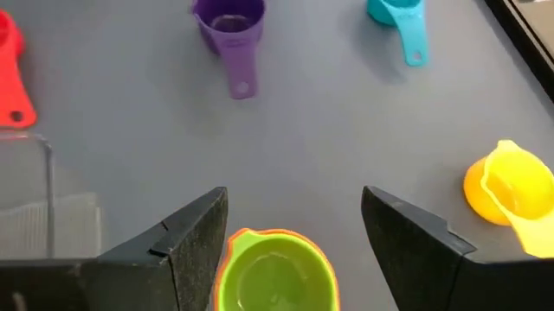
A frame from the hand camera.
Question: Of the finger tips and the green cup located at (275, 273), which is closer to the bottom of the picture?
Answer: The green cup located at (275, 273).

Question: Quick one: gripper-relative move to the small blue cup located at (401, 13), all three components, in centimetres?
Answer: Right by 13.4 cm / up by 9.7 cm / forward by 26.6 cm.

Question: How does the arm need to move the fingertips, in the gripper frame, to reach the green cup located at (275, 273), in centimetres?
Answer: Left by 1.1 cm / down by 11.4 cm / forward by 8.5 cm.

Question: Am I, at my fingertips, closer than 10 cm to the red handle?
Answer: No.

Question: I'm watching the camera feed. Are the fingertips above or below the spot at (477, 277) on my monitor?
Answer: Above.

